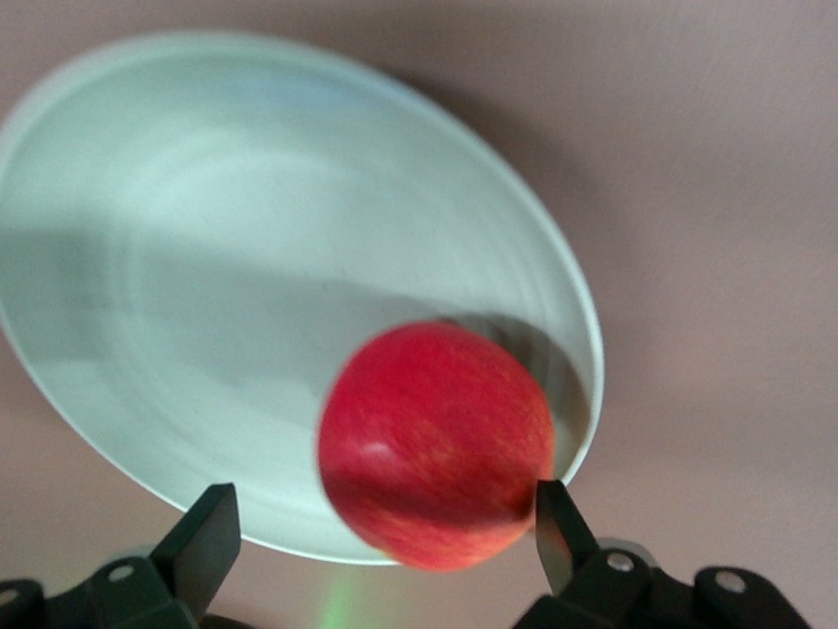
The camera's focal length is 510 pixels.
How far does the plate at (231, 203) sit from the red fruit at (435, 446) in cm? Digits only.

11

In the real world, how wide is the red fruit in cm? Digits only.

6

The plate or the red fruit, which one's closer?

red fruit

